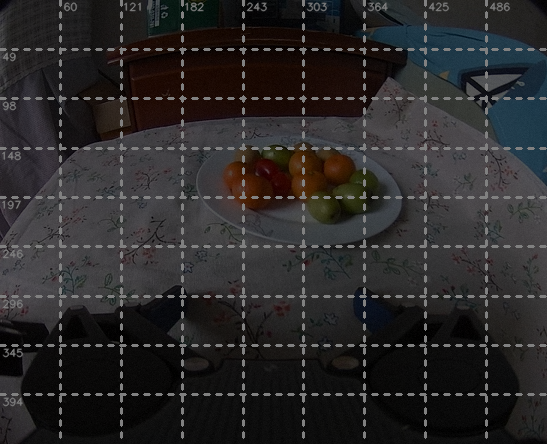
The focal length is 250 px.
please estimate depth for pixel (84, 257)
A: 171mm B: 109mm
A
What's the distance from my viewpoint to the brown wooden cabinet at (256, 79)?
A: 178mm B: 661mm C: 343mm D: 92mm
C
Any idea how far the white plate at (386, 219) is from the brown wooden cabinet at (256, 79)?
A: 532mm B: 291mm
B
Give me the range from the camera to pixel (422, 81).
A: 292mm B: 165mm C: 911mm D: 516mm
A
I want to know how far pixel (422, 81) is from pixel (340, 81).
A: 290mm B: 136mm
B
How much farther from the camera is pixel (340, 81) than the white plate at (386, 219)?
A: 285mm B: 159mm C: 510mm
B
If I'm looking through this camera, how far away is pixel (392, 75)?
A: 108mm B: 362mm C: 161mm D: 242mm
B
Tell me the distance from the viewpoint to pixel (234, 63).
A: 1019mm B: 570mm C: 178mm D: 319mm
D
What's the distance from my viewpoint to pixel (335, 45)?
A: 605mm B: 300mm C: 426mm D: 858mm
B
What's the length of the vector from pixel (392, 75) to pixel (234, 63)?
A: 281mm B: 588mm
A
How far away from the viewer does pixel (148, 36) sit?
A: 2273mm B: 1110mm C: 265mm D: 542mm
C
